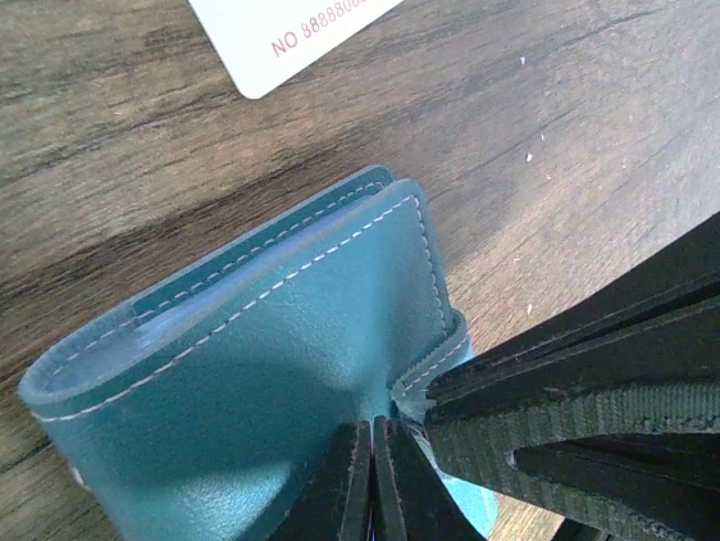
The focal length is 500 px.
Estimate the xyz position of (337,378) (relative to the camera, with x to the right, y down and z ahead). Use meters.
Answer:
(-0.004, 0.019, 0.091)

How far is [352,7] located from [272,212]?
0.04 meters

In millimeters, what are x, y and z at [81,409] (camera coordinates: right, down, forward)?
(-35, 17, 62)

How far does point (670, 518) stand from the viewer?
3.13 inches

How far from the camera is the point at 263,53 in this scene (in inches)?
3.35

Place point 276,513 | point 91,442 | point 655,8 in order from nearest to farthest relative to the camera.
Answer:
1. point 91,442
2. point 276,513
3. point 655,8

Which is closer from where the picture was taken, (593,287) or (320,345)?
(320,345)

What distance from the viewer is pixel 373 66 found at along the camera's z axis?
0.336 ft

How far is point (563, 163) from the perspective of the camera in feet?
0.53

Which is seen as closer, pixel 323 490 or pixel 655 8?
pixel 323 490

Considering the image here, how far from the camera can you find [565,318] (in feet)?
0.28

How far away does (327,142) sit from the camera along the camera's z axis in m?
0.10

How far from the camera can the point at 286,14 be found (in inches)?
3.42

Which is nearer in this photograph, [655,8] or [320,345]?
[320,345]

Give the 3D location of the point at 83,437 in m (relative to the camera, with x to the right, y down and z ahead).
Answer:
(-0.035, 0.021, 0.063)

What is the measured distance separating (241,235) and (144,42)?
34 millimetres

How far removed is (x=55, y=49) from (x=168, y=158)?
0.066ft

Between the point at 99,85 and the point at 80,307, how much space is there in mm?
32

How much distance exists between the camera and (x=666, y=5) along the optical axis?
19.4 centimetres

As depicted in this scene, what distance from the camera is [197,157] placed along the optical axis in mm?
82

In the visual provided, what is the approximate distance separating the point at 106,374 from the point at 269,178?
0.04 m

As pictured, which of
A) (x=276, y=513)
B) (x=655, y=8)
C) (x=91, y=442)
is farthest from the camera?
(x=655, y=8)

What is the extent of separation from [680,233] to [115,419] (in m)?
0.28
